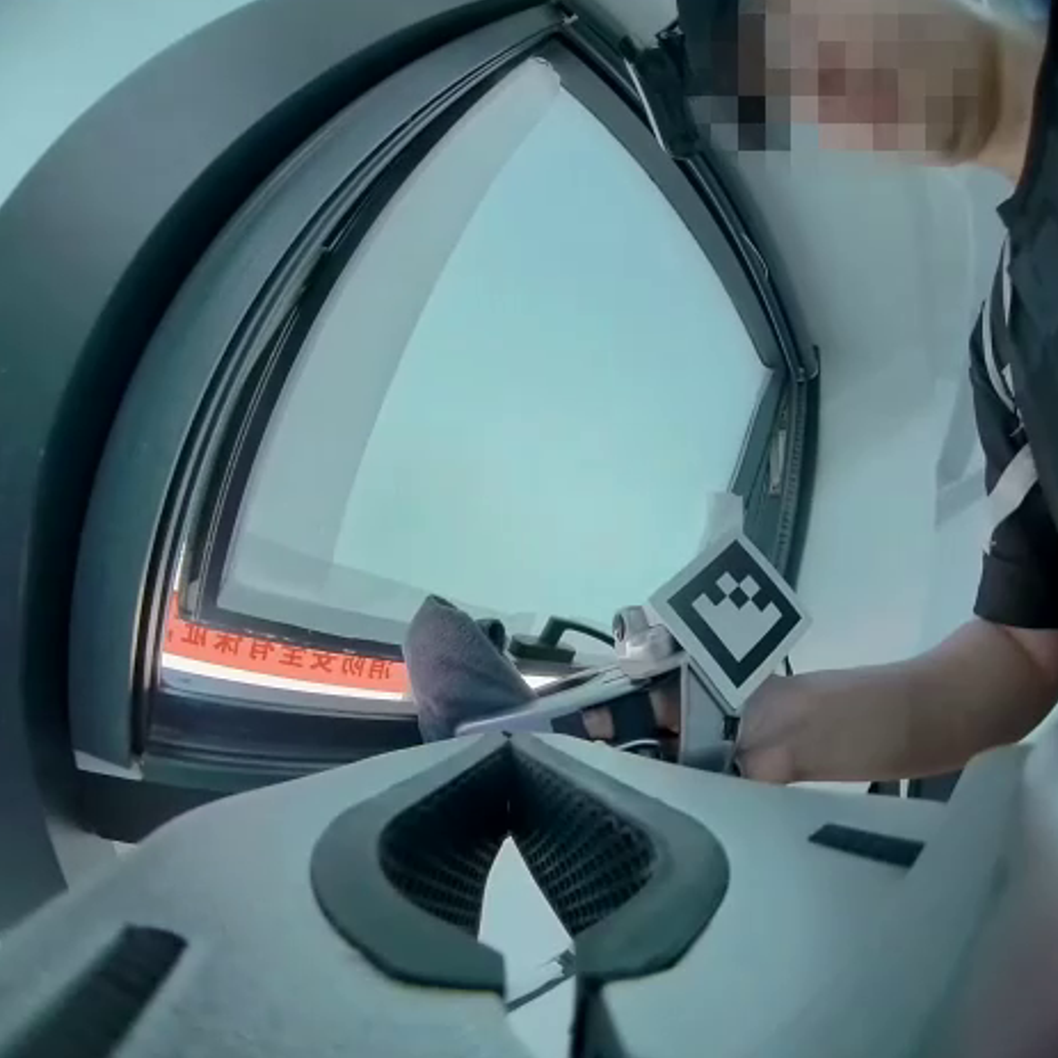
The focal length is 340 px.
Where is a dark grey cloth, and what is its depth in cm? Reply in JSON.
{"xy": [460, 668], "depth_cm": 19.5}
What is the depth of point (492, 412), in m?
0.36
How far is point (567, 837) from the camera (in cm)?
7.6
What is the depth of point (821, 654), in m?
0.51
